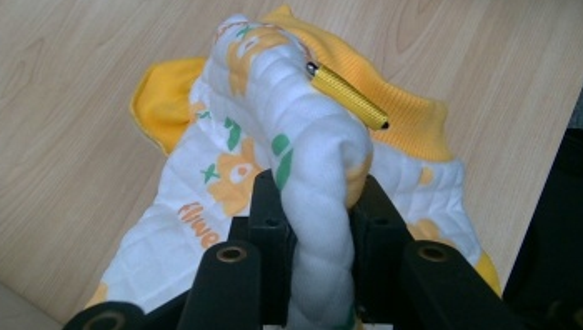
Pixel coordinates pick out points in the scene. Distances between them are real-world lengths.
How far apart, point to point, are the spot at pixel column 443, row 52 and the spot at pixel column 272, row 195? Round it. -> Straight-line distance, the spot at pixel column 443, row 52 to the spot at pixel column 272, row 195: 10 in.
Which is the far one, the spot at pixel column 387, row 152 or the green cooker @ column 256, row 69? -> I can't find the green cooker in this picture.
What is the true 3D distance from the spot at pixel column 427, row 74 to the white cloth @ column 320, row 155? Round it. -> The distance of the spot at pixel column 427, row 74 from the white cloth @ column 320, row 155 is about 9 in.
